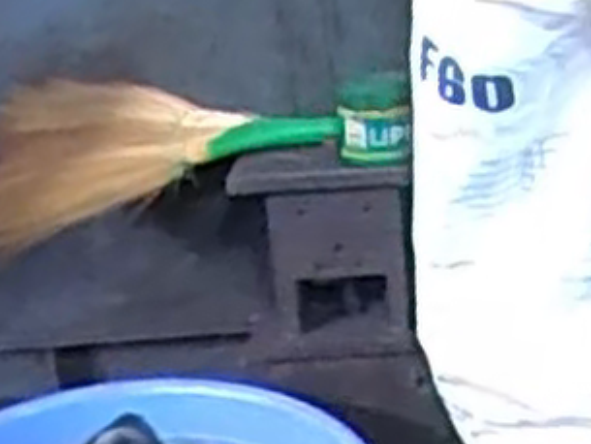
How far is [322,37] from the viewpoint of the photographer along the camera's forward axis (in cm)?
170.1

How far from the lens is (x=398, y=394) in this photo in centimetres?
170.7

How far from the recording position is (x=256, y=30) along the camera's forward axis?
1.716m

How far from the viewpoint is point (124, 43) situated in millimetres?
1749

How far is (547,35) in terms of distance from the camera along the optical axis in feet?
4.254

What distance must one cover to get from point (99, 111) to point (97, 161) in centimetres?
7.3

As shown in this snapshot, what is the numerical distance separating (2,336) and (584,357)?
0.841 m

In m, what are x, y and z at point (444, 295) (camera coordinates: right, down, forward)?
(0.165, 0.082, 1.552)

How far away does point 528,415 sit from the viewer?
5.090 feet

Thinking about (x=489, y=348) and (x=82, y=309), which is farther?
(x=82, y=309)

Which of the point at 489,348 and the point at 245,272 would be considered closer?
the point at 489,348

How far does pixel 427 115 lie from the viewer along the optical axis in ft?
4.687

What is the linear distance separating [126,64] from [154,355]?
1.310 feet

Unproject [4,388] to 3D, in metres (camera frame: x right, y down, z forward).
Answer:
(-0.391, 0.226, 1.974)

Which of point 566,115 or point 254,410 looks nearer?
point 566,115

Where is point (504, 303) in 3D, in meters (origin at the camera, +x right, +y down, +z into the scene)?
(0.228, 0.089, 1.519)

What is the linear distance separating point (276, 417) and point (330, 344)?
0.129 metres

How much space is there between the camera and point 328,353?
1.747 m

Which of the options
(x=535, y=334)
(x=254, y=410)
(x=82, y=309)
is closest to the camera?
(x=535, y=334)

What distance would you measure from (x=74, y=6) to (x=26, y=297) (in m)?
0.408

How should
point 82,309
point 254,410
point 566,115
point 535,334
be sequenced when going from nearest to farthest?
1. point 566,115
2. point 535,334
3. point 254,410
4. point 82,309

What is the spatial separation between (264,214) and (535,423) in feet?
1.381

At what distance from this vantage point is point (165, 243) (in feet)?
5.818
